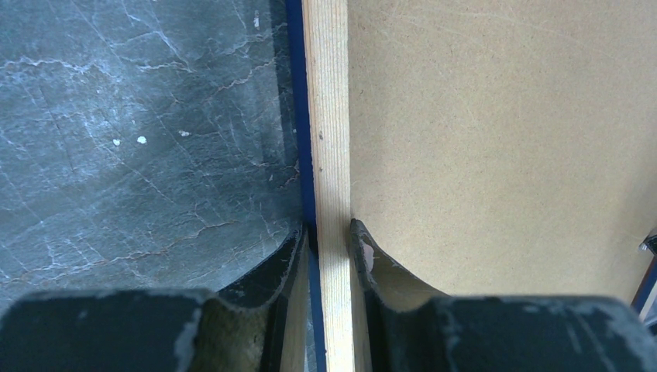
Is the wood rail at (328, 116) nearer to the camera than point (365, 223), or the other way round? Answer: the wood rail at (328, 116)
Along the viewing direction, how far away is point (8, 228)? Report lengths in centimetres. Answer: approx. 10.8 cm
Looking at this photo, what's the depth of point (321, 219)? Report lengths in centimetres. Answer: approx. 13.7 cm
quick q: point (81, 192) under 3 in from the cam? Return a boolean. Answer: false
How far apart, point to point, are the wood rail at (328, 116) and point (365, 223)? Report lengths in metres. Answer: approx. 0.059 m
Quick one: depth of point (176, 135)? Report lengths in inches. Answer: approx. 4.6 in
